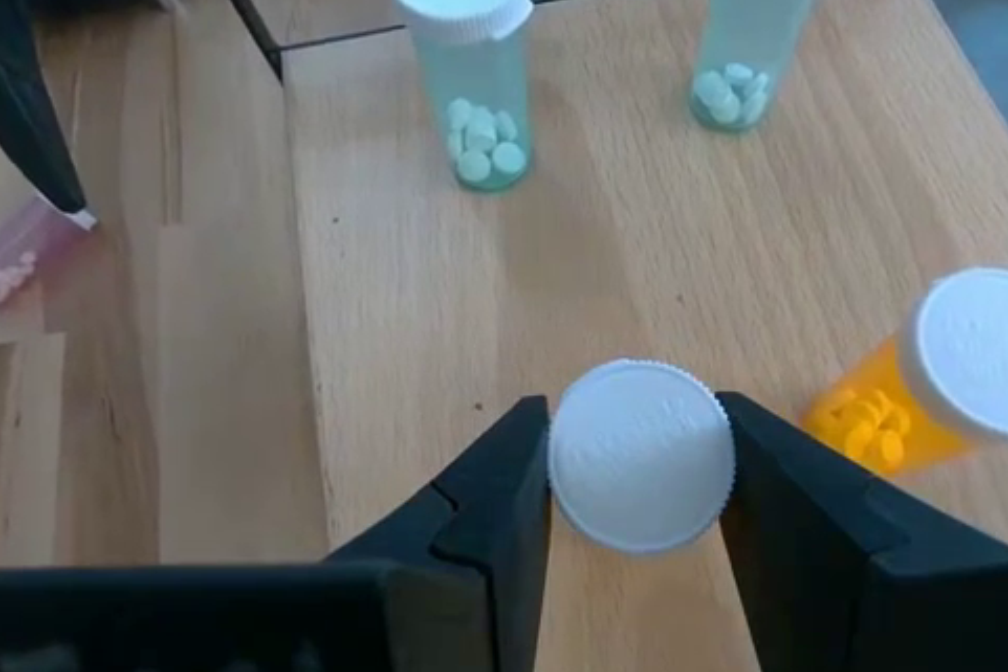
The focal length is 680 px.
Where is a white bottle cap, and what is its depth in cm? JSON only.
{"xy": [640, 428], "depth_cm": 9.2}
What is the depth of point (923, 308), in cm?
10.1
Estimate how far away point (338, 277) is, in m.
0.17
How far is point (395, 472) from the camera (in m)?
0.15
